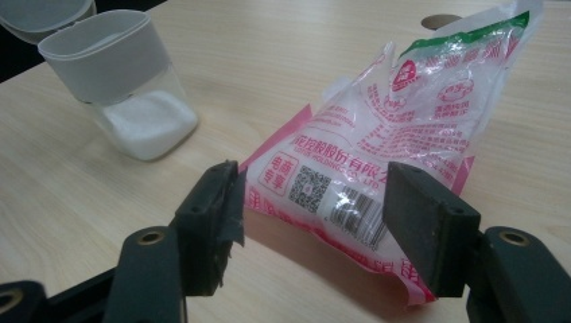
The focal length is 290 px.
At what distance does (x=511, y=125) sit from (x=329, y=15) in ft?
0.969

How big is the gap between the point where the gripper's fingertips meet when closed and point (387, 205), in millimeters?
30

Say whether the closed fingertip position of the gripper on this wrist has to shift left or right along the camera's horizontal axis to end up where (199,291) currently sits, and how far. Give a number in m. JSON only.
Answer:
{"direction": "left", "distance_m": 0.030}

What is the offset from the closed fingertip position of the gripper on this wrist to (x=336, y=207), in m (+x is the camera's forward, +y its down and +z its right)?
(0.040, 0.018, 0.018)

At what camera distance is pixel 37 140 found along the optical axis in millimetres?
325

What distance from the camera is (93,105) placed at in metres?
0.223

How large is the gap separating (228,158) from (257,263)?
0.102m

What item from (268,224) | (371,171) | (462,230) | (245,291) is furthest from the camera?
(268,224)

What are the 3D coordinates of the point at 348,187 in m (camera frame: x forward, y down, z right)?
(0.152, 0.014, 0.033)

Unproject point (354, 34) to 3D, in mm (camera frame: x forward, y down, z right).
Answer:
(376, -164, 90)

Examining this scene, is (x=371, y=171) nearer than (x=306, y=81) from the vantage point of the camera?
Yes

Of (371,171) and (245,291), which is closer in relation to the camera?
(371,171)

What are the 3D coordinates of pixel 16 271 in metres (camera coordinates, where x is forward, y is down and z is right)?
(0.210, 0.079, -0.193)

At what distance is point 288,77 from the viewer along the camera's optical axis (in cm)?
32.8

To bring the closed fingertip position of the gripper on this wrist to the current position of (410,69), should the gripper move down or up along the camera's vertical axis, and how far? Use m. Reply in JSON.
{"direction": "up", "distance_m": 0.077}

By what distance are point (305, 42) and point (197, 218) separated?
36.0 cm

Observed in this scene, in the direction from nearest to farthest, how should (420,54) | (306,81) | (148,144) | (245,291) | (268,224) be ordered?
(245,291) → (268,224) → (420,54) → (148,144) → (306,81)

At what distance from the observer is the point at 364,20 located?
0.398 m

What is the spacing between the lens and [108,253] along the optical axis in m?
0.207

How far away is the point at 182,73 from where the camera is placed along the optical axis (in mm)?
378

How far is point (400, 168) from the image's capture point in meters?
0.093

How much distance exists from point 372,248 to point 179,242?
0.102 m

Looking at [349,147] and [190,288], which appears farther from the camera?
[349,147]

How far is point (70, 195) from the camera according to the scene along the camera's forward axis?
0.254 metres

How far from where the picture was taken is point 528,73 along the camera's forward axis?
0.884 ft

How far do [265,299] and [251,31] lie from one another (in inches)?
15.00

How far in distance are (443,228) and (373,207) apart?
76mm
